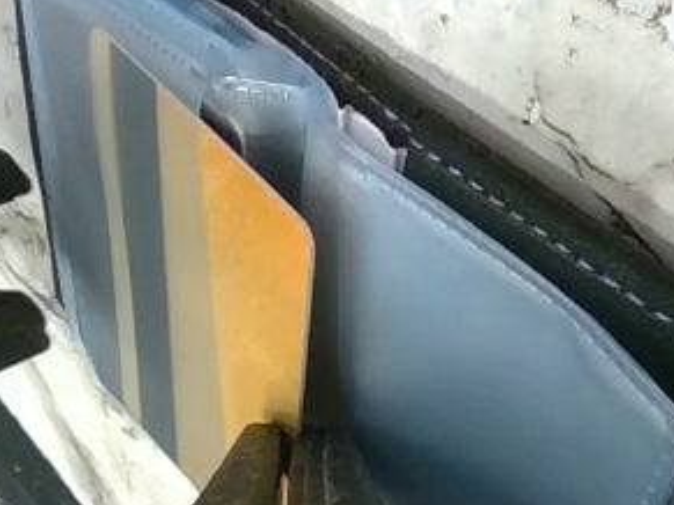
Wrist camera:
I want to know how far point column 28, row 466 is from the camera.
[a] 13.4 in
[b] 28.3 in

a

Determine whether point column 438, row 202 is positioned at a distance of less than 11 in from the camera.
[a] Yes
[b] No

a

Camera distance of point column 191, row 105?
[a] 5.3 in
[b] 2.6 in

a

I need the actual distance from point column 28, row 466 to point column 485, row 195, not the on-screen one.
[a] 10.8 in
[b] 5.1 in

a

